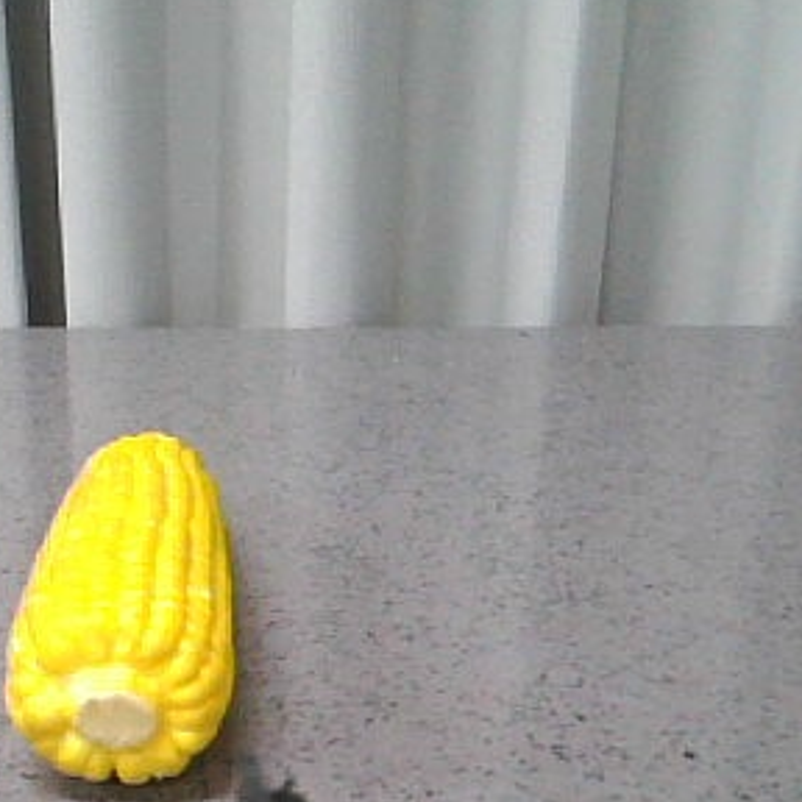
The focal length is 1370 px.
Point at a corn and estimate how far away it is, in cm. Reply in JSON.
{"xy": [118, 689], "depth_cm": 28.6}
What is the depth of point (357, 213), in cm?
68.4
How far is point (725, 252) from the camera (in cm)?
70.1
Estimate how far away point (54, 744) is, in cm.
29.5
